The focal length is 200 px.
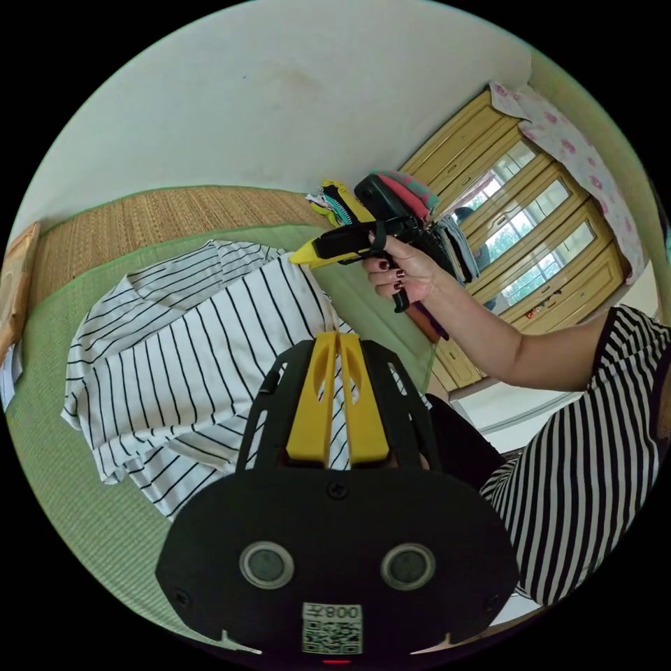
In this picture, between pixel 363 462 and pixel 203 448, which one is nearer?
pixel 363 462

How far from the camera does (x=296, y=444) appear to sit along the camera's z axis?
64 millimetres

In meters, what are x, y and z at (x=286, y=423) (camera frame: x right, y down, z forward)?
(-0.020, 0.031, 0.070)

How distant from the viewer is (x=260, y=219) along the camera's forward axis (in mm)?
600

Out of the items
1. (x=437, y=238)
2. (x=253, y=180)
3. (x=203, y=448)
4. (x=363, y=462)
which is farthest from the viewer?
(x=437, y=238)

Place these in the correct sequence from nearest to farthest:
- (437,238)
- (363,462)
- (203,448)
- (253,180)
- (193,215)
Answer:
(363,462) → (203,448) → (193,215) → (253,180) → (437,238)

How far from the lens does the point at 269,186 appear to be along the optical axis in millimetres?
740

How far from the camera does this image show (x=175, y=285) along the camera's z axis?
32.1cm

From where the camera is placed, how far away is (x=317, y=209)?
2.904 feet

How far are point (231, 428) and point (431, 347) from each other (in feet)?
2.708

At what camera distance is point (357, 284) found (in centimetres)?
72.6

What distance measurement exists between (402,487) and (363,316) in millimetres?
610

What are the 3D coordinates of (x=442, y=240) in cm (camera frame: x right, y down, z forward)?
(64.2, -62.5, 101.8)

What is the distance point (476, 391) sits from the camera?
1674 millimetres

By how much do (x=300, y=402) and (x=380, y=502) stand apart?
5.0cm

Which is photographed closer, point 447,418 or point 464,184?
point 447,418

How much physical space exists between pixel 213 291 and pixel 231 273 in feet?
0.246

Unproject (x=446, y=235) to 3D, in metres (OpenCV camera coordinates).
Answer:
(0.671, -0.659, 1.005)

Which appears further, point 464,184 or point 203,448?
point 464,184

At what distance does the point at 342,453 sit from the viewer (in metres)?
0.356

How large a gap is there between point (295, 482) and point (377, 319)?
66.1 centimetres

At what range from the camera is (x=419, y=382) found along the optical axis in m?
0.640

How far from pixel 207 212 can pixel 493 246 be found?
185.6cm
